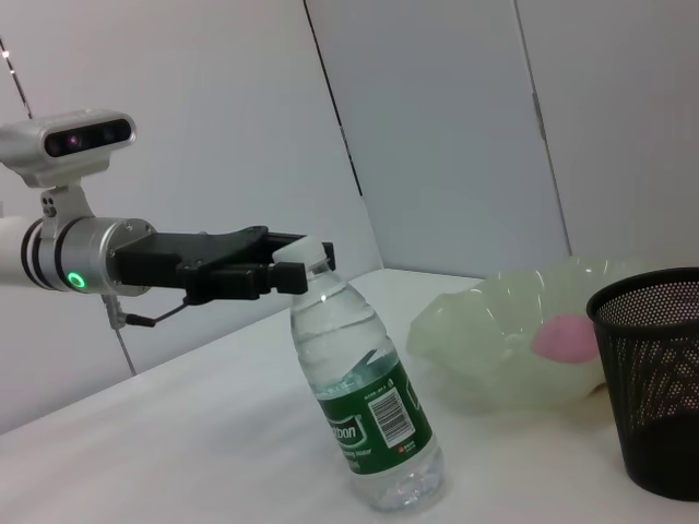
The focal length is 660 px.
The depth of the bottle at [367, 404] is 0.409 m.
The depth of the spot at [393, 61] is 0.831 m.
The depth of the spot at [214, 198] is 0.922 m.
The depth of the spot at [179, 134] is 0.893 m.
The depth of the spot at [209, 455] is 0.576 m.
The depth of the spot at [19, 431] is 0.781 m.
